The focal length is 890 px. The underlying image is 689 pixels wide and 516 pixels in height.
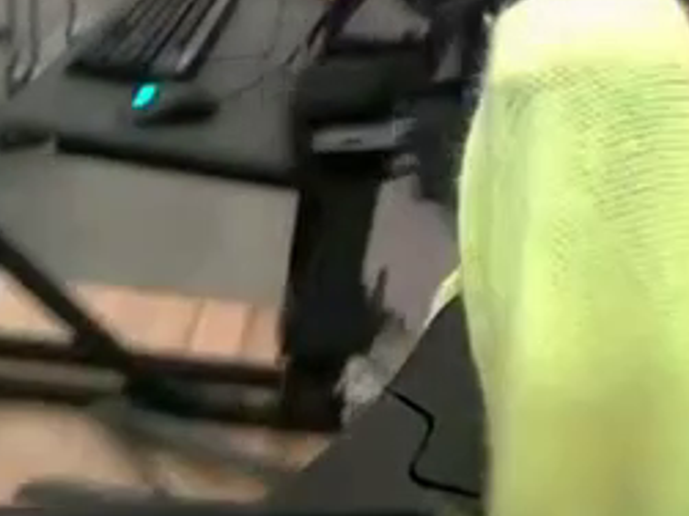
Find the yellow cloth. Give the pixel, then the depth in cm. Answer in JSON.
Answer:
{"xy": [627, 330], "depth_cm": 6.7}

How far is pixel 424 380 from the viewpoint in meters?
0.08

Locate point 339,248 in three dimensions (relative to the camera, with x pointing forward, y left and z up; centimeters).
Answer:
(79.5, 0.2, 0.9)

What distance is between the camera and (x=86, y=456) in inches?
33.35

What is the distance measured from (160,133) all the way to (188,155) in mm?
51

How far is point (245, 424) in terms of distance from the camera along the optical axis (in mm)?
902

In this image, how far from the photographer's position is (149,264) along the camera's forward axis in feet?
8.20

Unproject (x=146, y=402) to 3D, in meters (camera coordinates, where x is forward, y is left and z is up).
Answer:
(0.893, 0.182, -0.134)

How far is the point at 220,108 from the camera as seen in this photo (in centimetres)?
120.4

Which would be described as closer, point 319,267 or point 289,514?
point 289,514

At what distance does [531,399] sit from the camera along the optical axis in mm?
69

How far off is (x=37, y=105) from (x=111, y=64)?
11.8cm

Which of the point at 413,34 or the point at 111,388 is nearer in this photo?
the point at 413,34

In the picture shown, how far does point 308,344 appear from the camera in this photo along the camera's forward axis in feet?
2.83

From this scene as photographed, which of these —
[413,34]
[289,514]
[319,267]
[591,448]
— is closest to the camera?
[289,514]

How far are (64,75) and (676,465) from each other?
49.15 inches

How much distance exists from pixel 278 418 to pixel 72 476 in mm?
191

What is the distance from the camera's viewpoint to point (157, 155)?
3.635 feet
